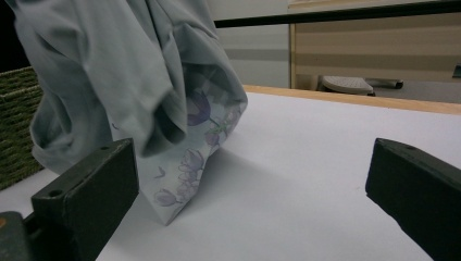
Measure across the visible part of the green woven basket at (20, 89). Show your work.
Real size ≈ 16.1 cm
Opposite edges: (21, 70), (21, 179)
Size in the image = 179 - 70 = 109 px
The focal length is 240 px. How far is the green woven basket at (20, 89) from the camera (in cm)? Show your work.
Distance from the camera = focal length × real size / size in the image = 240 × 16.1 / 109 = 35.4 cm
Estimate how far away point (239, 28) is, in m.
1.57
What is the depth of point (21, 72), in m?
0.33
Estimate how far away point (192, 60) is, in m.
0.24
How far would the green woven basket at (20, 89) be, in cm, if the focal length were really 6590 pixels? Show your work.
Distance from the camera = focal length × real size / size in the image = 6590 × 16.1 / 109 = 973.4 cm
